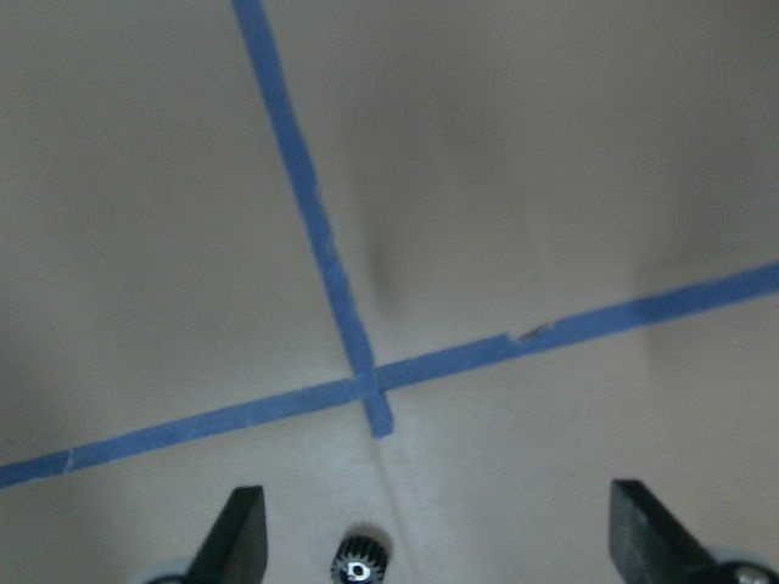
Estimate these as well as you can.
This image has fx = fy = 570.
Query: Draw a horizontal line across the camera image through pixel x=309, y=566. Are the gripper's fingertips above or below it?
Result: Above
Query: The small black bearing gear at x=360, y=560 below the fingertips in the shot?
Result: Yes
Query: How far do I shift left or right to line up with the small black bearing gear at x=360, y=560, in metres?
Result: Left 0.024 m
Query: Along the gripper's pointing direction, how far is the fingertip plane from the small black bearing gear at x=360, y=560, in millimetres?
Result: 59 mm
